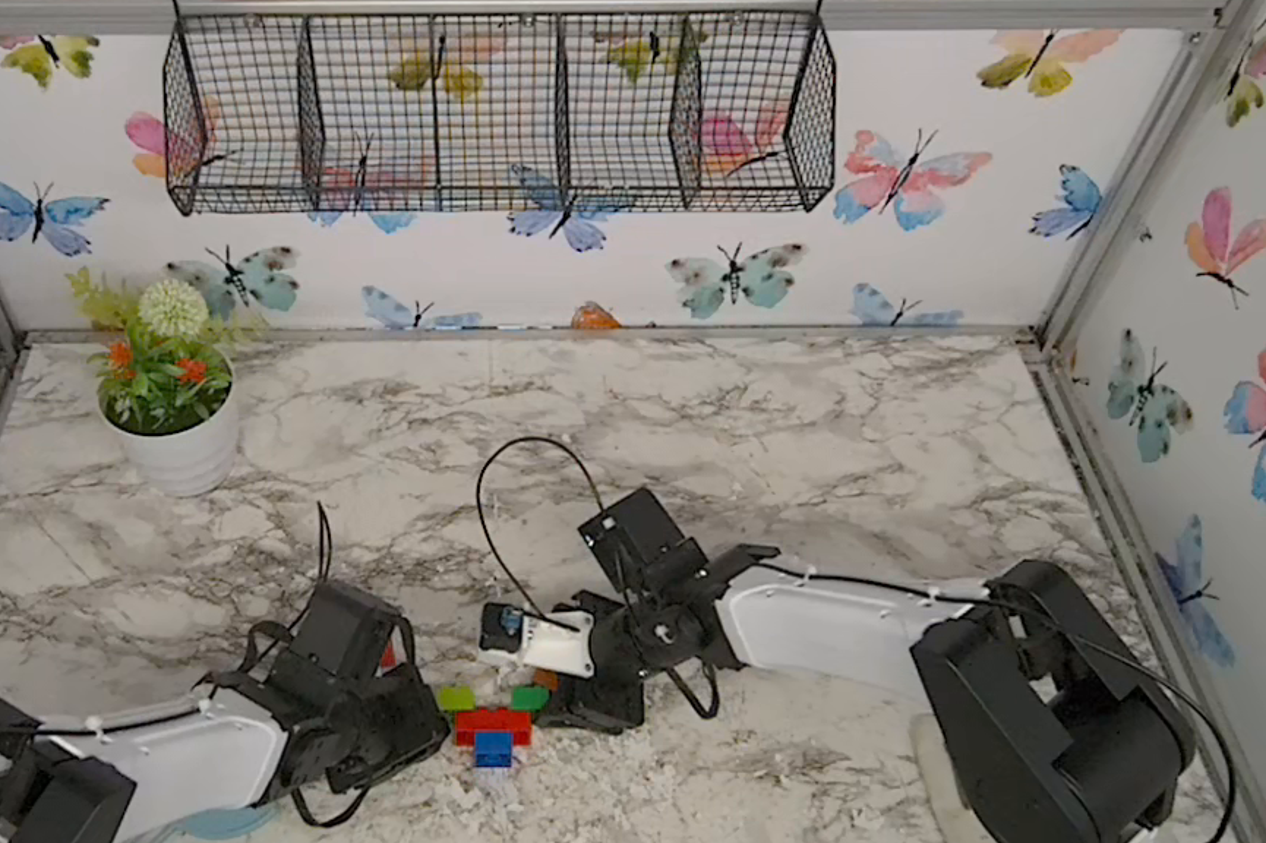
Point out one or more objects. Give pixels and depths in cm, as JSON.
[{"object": "green artificial plant", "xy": [164, 365], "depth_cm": 98.8}, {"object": "black wire basket", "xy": [515, 87], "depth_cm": 99.0}, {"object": "white flower pot", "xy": [182, 460], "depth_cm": 104.6}]
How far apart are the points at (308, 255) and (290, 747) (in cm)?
65.9
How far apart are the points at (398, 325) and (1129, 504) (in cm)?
80.3
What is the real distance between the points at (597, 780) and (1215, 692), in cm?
58.8
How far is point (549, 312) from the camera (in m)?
1.260
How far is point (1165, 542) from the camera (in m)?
1.089
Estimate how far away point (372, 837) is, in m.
0.881
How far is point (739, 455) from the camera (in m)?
1.136
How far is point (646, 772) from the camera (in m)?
0.920
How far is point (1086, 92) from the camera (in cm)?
102.3
